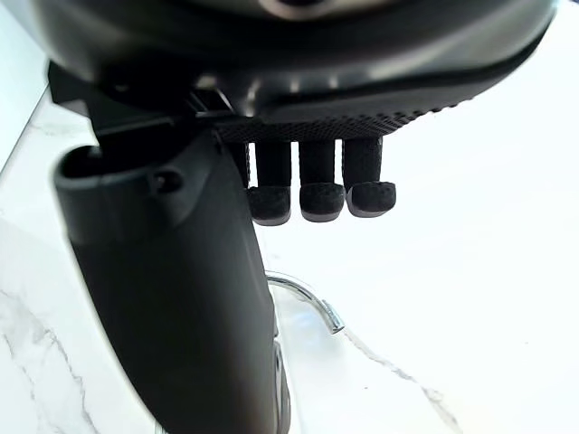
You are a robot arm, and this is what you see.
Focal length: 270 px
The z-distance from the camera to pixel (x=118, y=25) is 4.2 centimeters.
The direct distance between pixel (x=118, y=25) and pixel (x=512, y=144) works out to 59.6 centimeters.
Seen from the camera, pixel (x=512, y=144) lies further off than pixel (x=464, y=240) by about 7.2 centimeters.
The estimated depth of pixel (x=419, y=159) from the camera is 49.2 centimeters.
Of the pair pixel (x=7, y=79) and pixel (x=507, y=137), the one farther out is pixel (x=7, y=79).
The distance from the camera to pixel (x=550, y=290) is 33.9 centimeters.
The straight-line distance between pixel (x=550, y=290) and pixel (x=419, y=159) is 26.9 centimeters.
